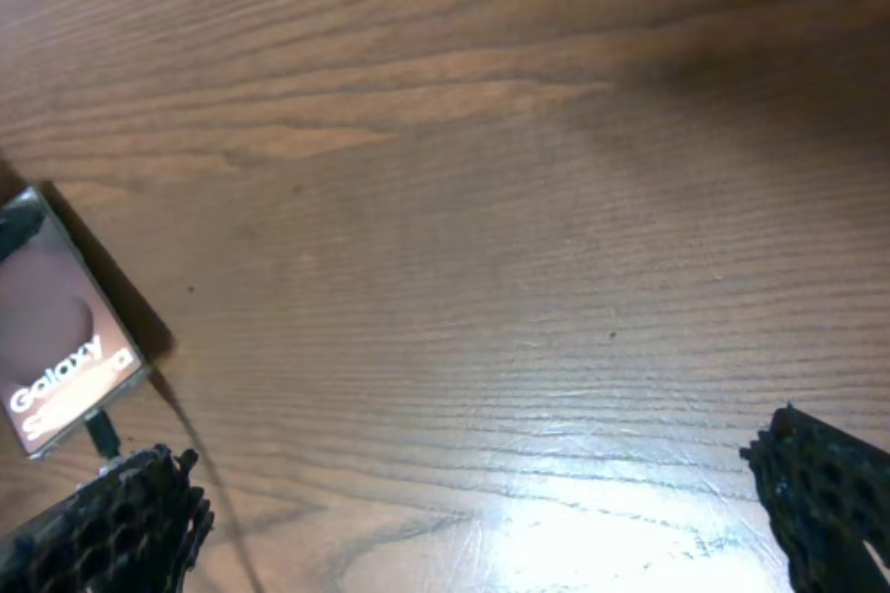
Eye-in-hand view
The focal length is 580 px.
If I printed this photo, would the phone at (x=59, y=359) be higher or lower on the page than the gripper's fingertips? higher
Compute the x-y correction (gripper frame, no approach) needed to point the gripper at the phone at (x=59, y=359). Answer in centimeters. left by 23.2 cm, down by 11.6 cm
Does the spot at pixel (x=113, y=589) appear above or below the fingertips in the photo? below
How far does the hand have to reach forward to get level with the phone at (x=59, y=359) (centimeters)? 21.1 cm
